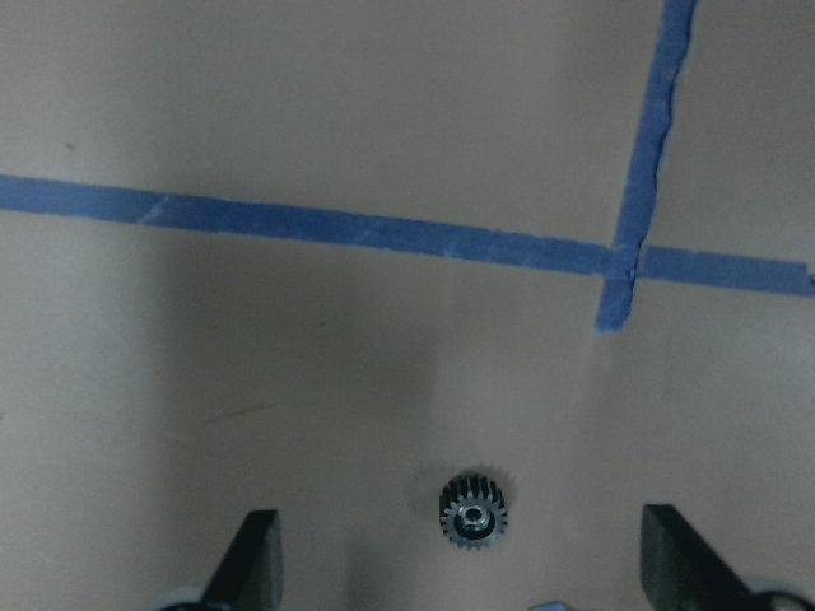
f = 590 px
In pixel coordinates, is x of the gear at (475, 509) minus x of the tape crossing at (619, 260) positive or negative?
[A] positive [B] negative
[B]
Measuring how far the gear at (475, 509) is from the tape crossing at (619, 260), with the tape's end hooked on the gear at (475, 509), which way does the tape run across the photo: right or left?
[A] left [B] right
[B]
If the robot collected items in top-down order as shown in the photo, which of the tape crossing at (619, 260) or the gear at (475, 509) would be collected later?
[A] the tape crossing [B] the gear
[B]
